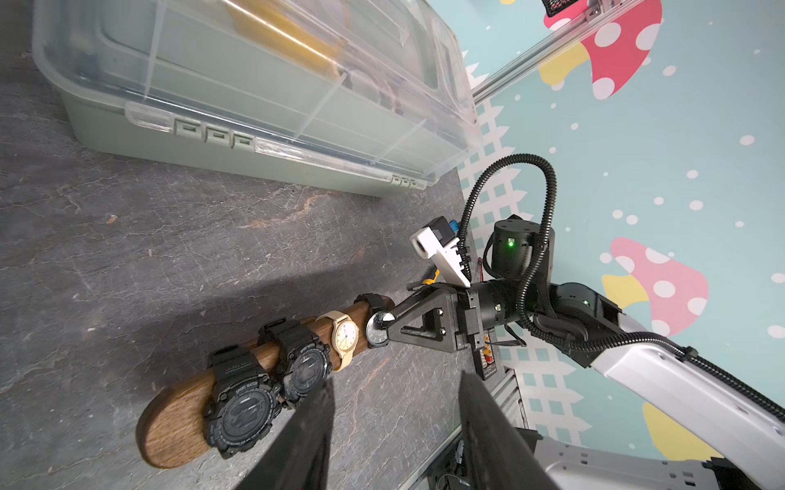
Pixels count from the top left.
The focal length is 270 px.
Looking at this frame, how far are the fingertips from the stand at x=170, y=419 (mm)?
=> Roughly 189 millimetres
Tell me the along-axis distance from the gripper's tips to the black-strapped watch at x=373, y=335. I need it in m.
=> Roughly 0.174 metres
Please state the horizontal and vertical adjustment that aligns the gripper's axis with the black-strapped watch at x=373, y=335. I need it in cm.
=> 2.6 centimetres to the left and 15.0 centimetres down
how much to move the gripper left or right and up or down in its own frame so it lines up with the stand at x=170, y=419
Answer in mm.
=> 153 millimetres to the left and 99 millimetres down
